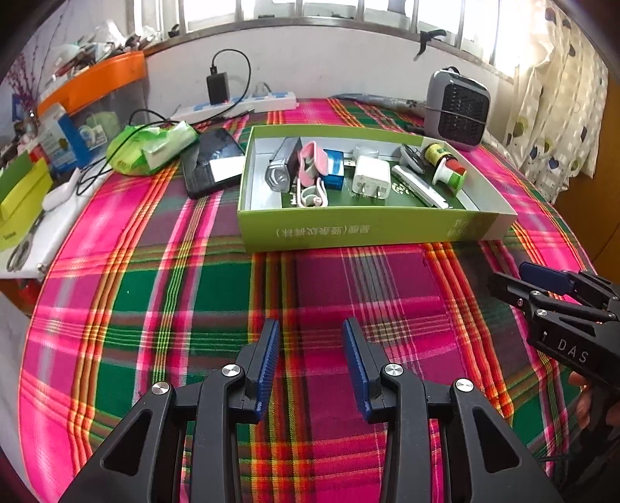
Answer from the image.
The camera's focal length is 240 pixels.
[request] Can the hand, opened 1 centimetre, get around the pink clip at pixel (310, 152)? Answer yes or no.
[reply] no
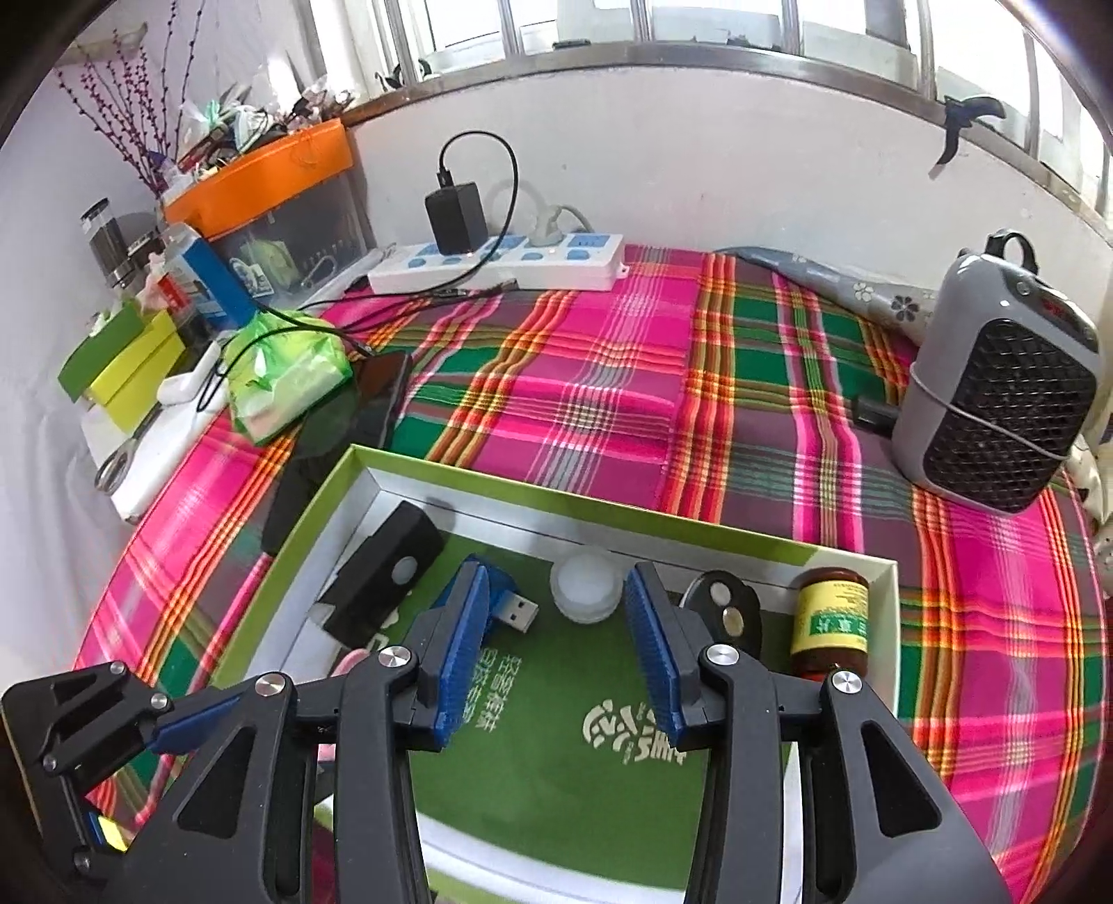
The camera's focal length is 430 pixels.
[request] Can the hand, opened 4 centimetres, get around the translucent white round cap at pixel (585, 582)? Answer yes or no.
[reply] yes
